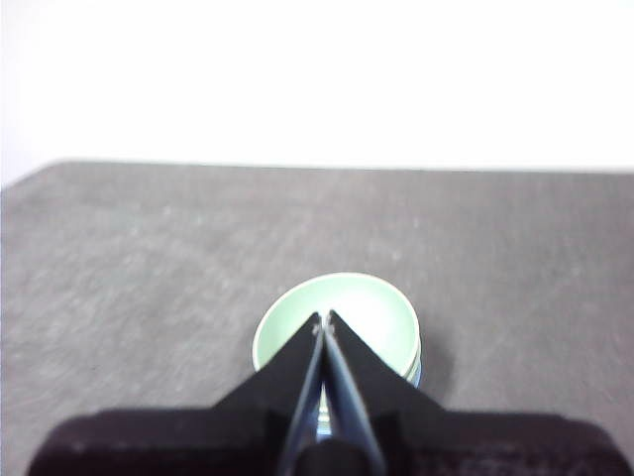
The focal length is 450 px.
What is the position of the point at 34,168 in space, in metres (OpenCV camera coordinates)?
(-0.661, -0.156, 1.020)

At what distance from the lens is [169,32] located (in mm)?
772

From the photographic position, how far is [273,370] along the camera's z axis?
0.093m

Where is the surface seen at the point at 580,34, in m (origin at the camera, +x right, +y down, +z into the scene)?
(0.347, -0.275, 0.609)

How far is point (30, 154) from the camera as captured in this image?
100.3 cm

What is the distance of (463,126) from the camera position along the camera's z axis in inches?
28.50

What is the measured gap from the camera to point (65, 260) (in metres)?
0.665

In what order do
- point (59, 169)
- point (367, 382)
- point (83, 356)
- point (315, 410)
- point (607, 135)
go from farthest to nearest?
point (59, 169) → point (607, 135) → point (83, 356) → point (315, 410) → point (367, 382)

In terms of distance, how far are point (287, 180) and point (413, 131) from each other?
0.779 ft

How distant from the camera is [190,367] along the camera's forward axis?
0.464m

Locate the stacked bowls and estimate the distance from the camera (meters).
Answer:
[362, 312], 0.420 meters

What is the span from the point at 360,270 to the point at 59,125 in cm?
75.7

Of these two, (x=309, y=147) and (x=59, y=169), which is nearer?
(x=309, y=147)

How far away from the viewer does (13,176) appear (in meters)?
1.043

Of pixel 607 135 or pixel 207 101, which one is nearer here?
pixel 607 135

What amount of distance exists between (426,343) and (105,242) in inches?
20.21

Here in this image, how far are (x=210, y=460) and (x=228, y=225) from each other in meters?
0.664

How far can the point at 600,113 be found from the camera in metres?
0.659
